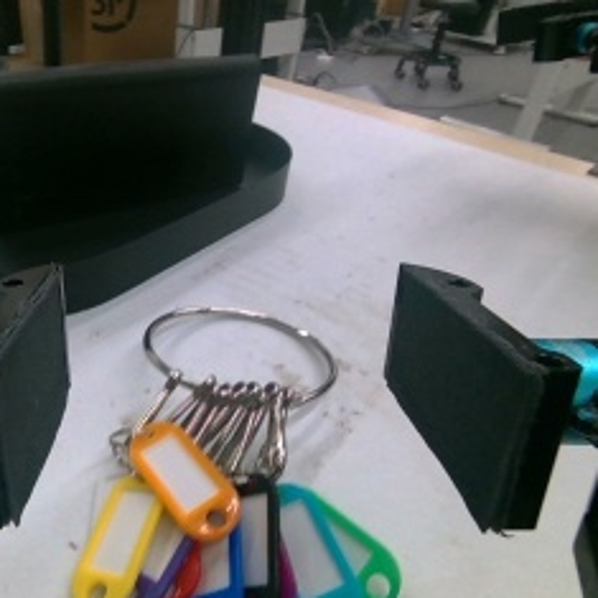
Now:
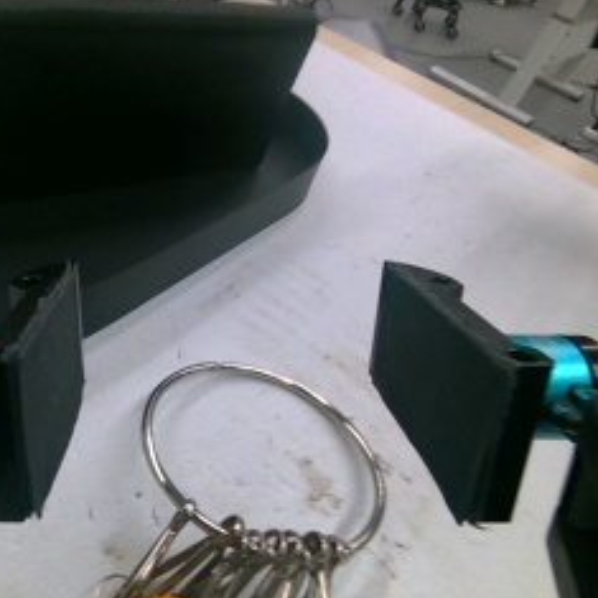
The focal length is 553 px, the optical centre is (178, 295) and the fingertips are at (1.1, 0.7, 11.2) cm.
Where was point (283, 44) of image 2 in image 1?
[237, 83]
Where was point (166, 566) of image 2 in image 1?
[160, 417]
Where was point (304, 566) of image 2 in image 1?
[260, 402]
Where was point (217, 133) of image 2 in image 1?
[198, 158]
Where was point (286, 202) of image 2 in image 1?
[260, 203]
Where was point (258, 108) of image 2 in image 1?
[227, 135]
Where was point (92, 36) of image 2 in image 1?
[92, 94]
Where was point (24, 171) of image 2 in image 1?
[52, 201]
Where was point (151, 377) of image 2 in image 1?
[152, 319]
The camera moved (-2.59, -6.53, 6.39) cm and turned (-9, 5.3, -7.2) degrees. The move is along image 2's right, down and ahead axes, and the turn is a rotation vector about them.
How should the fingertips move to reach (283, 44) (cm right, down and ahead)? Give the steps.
In image 1: (237, 83)
Lens distortion: small
Without the rotation = (237, 83) rotated by (9, -5.3, 7.2) degrees = (222, -15)
Shift in x = 222 - 283 = -61 px
Pixels from centre = 222 - 178 = 44 px
Depth = (focal length * move right - pixels from centre * move ahead) / shift = (553 * (-2.59) - 44 * 6.39) / (-61) = (-1432.27 - 281.16) / (-61) = -1713.43 / (-61) = 28.1 cm
Right of the camera = (x - centre x) * depth / focal length = (283 - 178) * 28.1 / 553 = 5.3 cm
Down from the camera = (y - centre y) * depth / focal length = (44 - 295) * 28.1 / 553 = -12.8 cm
From the fingertips = (right, down, depth) - fingertips = (5.3, -12.8, 28.1) - (1.1, 0.7, 11.2) = (4.2, -13.5, 16.9) cm
If I closed now, would that point be between the fingertips? no
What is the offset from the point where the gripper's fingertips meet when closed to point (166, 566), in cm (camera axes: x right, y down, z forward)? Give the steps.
In image 1: (160, 417)
Lens distortion: small
Without the rotation = (160, 417) rotated by (9, -5.3, 7.2) degrees = (100, 323)
Shift in y = 323 - 566 = -243 px
Pixels from centre = 323 - 295 = 28 px
Depth = (focal length * move down - pixels from centre * move ahead) / shift = (553 * (-6.53) - 28 * 6.39) / (-243) = (-3611.09 - 178.92) / (-243) = -3790.01 / (-243) = 15.6 cm
Right of the camera = (x - centre x) * depth / focal length = (166 - 178) * 15.6 / 553 = -0.3 cm
Down from the camera = (y - centre y) * depth / focal length = (566 - 295) * 15.6 / 553 = 7.6 cm
From the fingertips = (right, down, depth) - fingertips = (-0.3, 7.6, 15.6) - (1.1, 0.7, 11.2) = (-1.4, 6.9, 4.4) cm
If I closed now, would that point be between the fingertips? no
